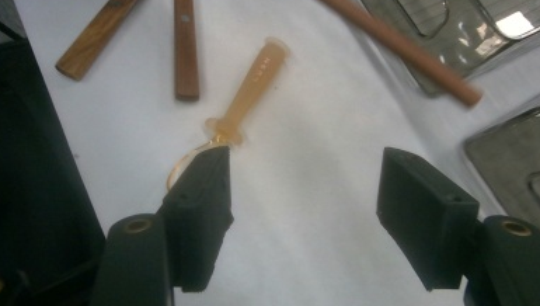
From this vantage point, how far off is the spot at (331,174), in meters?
The camera is 0.208 m from the spot at (331,174).
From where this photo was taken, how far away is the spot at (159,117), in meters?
Roughly 0.210 m.
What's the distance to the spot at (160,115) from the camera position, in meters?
Depth: 0.210 m.
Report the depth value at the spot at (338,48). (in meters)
It's roughly 0.235 m from the lens.
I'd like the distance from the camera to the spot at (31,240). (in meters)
It's 0.213 m away.
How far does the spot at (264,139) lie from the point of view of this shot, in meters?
It's about 0.211 m away.
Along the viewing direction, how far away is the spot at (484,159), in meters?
It's about 0.202 m away.
